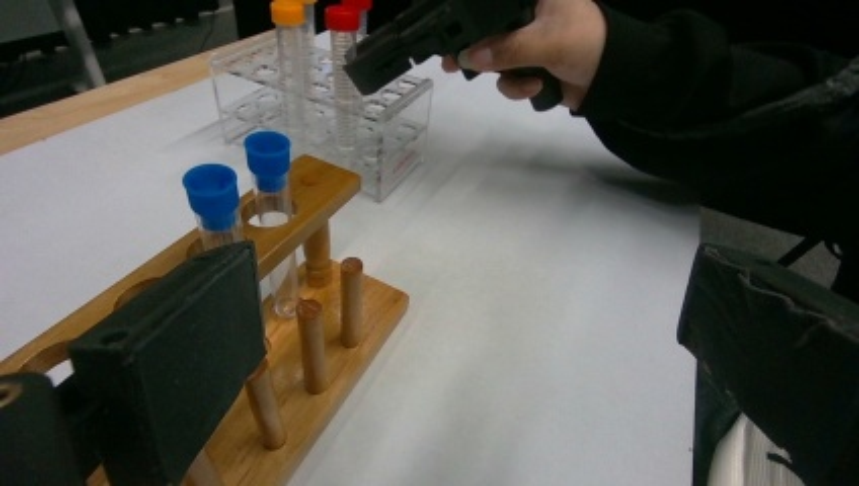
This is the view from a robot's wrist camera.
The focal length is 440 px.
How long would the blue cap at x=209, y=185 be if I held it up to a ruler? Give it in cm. 2.2 cm
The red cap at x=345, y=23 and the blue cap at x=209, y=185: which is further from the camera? the red cap
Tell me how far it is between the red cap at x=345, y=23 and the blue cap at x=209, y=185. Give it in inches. 7.0 in
